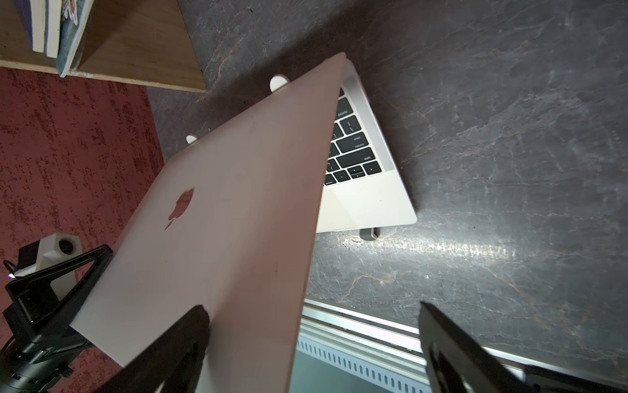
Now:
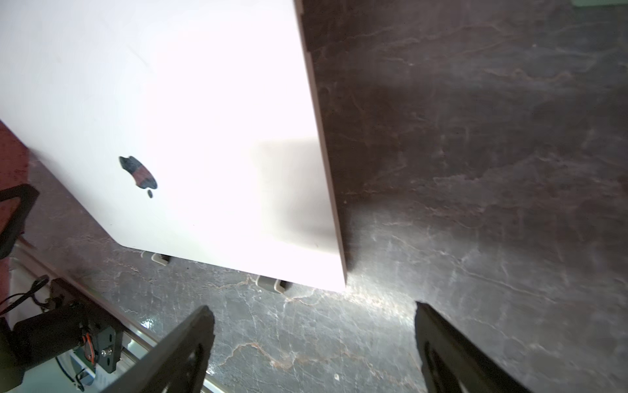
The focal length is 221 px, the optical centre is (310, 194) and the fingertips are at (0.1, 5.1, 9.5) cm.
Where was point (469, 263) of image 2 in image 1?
[494, 178]
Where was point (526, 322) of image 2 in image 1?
[541, 202]
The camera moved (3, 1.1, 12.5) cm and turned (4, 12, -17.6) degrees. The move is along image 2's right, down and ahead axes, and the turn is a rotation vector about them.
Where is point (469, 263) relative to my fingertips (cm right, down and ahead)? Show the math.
Match in image 1: (494, 178)
Lens distortion: small
Without the rotation = (494, 178) rotated by (-4, -12, 17.6) degrees = (422, 237)
Disparity in x = 422 - 469 = -47 px
Pixels from centre = 422 - 310 = 112 px
Depth = (focal length · move right - pixels from centre · move ahead) / disparity = (221 · 3 - 112 · 12.5) / (-47) = (663 - 1400) / (-47) = -737 / (-47) = 15.7 cm
Right of the camera ≈ 11.4 cm
Down from the camera ≈ 4.6 cm
From the fingertips = (right, down, depth) - fingertips = (11.4, 4.6, 15.7) - (0.1, 5.1, 9.5) = (11.3, -0.5, 6.2) cm
If I closed now, would that point be between the fingertips? no
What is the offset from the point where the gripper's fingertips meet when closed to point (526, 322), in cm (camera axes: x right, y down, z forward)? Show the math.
Match in image 1: (541, 202)
Lens distortion: small
Without the rotation = (541, 202) rotated by (-4, -12, 17.6) degrees = (451, 268)
Disparity in x = 451 - 526 = -75 px
Pixels from centre = 451 - 310 = 141 px
Depth = (focal length · move right - pixels from centre · move ahead) / disparity = (221 · 3 - 141 · 12.5) / (-75) = (663 - 1762.5) / (-75) = -1099.5 / (-75) = 14.7 cm
Right of the camera ≈ 14.5 cm
Down from the camera ≈ 8.0 cm
From the fingertips = (right, down, depth) - fingertips = (14.5, 8.0, 14.7) - (0.1, 5.1, 9.5) = (14.4, 2.9, 5.2) cm
If I closed now, would that point be between the fingertips? no
